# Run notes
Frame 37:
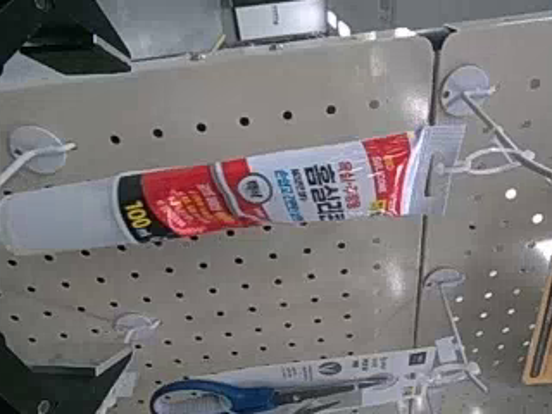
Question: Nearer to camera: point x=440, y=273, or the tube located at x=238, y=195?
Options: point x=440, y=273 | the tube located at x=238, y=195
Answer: the tube located at x=238, y=195

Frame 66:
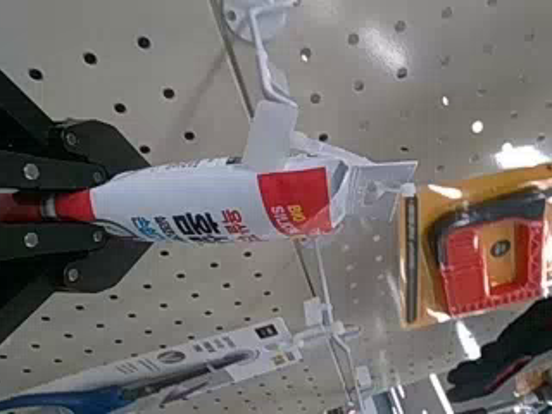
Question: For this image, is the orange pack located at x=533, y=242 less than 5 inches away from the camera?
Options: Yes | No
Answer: No

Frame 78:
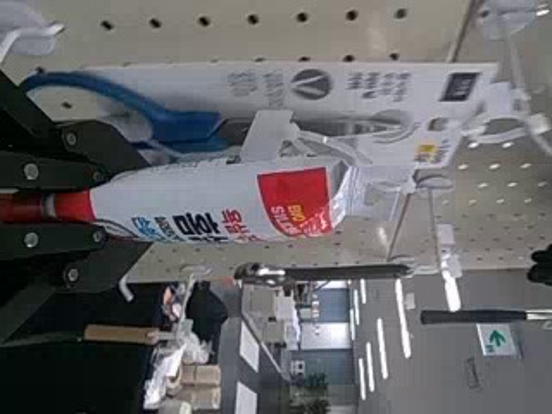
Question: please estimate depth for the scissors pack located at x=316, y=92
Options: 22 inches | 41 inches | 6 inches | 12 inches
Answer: 6 inches

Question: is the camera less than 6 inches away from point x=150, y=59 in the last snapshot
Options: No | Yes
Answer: No

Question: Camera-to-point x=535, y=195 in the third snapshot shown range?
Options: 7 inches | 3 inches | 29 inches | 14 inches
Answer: 14 inches

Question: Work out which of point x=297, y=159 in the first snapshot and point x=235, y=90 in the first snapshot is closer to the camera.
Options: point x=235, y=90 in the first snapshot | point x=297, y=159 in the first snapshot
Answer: point x=297, y=159 in the first snapshot

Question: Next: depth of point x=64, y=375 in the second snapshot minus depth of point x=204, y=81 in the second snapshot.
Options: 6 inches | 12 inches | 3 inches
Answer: 6 inches

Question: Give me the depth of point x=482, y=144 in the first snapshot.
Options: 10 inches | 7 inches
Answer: 10 inches

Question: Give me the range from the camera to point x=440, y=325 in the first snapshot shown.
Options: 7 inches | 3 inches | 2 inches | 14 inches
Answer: 14 inches

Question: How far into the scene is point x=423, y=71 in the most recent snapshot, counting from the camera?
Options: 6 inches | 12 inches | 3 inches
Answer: 6 inches

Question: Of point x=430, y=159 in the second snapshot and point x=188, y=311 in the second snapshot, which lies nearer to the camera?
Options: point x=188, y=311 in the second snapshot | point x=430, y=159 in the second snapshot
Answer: point x=430, y=159 in the second snapshot

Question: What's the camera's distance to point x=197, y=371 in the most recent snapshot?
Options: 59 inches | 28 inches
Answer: 59 inches

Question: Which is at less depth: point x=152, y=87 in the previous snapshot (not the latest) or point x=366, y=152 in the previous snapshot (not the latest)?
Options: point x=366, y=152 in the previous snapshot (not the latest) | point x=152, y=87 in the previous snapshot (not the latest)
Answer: point x=152, y=87 in the previous snapshot (not the latest)

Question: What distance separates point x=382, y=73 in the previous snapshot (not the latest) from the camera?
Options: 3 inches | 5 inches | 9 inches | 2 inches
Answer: 9 inches

